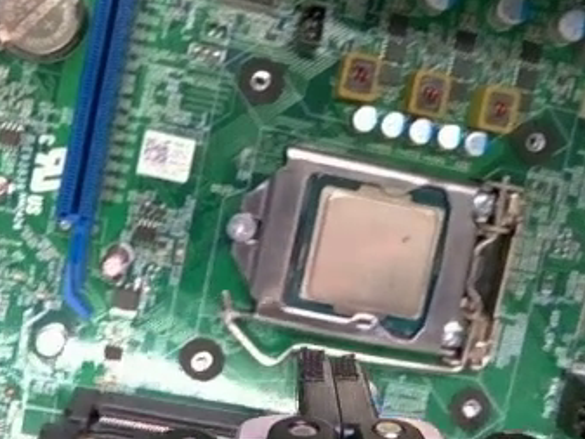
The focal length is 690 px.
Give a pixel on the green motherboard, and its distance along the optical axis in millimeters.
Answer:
(268, 47), 174 millimeters

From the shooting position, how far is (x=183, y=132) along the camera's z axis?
0.18 m

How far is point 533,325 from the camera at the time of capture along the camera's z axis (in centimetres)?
19.2

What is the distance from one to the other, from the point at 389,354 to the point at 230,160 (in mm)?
68

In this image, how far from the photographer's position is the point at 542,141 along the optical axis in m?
0.18

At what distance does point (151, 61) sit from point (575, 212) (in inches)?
4.74

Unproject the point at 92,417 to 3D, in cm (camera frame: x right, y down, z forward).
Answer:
(-5.1, 5.0, 18.0)

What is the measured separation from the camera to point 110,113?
168 millimetres

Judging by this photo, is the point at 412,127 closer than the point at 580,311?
Yes

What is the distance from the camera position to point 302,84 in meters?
0.18

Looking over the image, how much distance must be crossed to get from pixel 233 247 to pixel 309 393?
5.2 cm

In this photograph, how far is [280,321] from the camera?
183 mm

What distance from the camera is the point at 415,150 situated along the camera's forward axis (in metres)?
0.18

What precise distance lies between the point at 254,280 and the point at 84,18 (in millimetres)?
79

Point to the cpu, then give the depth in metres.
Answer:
[374,248], 0.179 metres

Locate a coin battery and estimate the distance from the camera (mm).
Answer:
(37,14), 163 mm

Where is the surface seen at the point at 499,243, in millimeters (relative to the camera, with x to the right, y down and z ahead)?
(55, 6, 185)

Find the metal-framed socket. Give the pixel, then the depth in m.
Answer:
(474, 275), 0.184 m

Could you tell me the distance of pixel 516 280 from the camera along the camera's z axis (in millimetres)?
189
